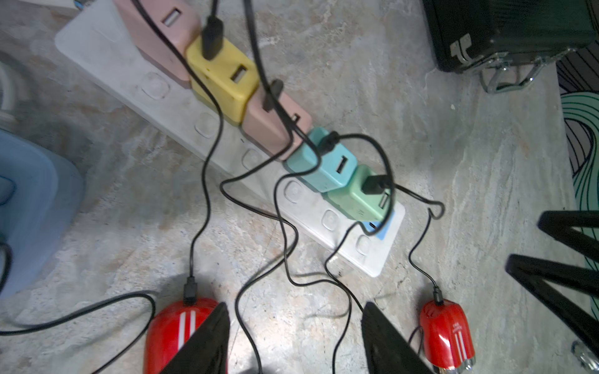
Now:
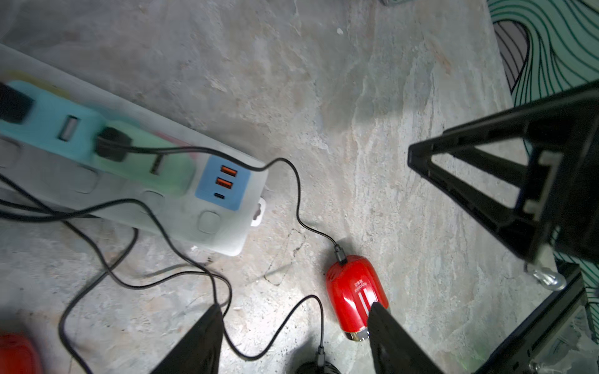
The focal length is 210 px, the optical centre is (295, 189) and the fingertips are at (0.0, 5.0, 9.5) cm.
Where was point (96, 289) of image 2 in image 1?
[264, 277]
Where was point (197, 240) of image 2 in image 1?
[354, 257]
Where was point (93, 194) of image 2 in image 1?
[298, 205]
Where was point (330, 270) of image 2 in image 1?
[426, 307]
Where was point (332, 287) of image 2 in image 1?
[430, 323]
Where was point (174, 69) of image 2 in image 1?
[340, 114]
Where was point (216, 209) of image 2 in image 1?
[369, 235]
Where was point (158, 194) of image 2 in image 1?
[335, 214]
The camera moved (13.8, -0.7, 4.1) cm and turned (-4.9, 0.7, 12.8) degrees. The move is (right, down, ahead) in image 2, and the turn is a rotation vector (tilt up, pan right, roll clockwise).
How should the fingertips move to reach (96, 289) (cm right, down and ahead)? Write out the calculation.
Match in image 1: (264, 277)
Lens distortion: small
With the camera's turn undone = (264, 277) rotated by (4.9, -0.7, -12.8) degrees = (280, 262)
Disparity in x = 280 − 96 = 184 px
Pixels from centre = 280 − 295 = -15 px
Depth = (focal length × move right − pixels from centre × move ahead) / disparity = (210 × 13.8 − (-15) × 4.1) / 184 = (2898 − (-61.5)) / 184 = 2959.5 / 184 = 16.1 cm
Right of the camera ≈ -15.4 cm
Down from the camera ≈ 7.2 cm
Offset = (right, down, depth) − fingertips = (-15.4, 7.2, 16.1) − (0.0, 5.0, 9.5) = (-15.4, 2.2, 6.6) cm
Would closing now pinch that exact spot? no
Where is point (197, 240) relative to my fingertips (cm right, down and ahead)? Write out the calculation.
Match in image 1: (354, 257)
Lens distortion: small
With the camera's turn undone = (354, 257) rotated by (4.9, -0.7, -12.8) degrees = (361, 224)
Disparity in x = 361 − 197 = 164 px
Pixels from centre = 361 − 295 = 66 px
Depth = (focal length × move right − pixels from centre × move ahead) / disparity = (210 × 13.8 − 66 × 4.1) / 164 = (2898 − 270.6) / 164 = 2627.4 / 164 = 16.0 cm
Right of the camera ≈ -7.5 cm
Down from the camera ≈ 3.6 cm
Offset = (right, down, depth) − fingertips = (-7.5, 3.6, 16.0) − (0.0, 5.0, 9.5) = (-7.5, -1.4, 6.5) cm
Would closing now pinch that exact spot? no
